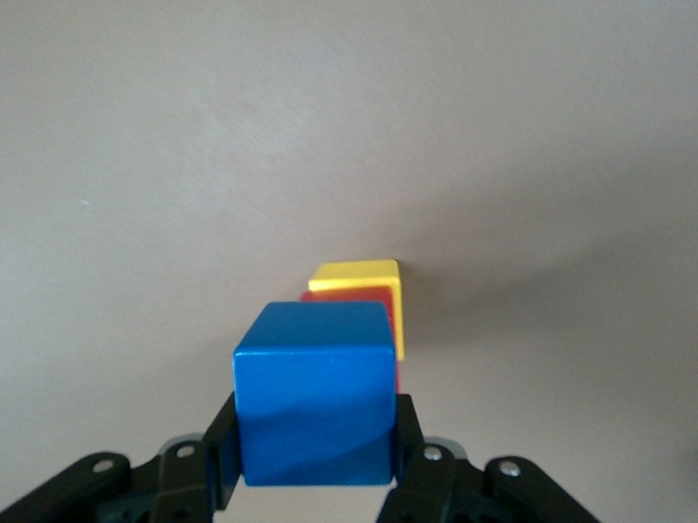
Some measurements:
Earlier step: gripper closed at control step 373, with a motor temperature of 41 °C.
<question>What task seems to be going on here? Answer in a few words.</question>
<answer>Stacking coloured blocks</answer>
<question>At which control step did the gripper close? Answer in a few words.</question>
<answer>Control step 373</answer>
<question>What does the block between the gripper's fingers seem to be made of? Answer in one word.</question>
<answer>Plastic</answer>
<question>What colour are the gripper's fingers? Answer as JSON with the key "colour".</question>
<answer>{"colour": "black"}</answer>
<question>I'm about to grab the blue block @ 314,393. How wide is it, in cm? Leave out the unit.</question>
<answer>5.0</answer>
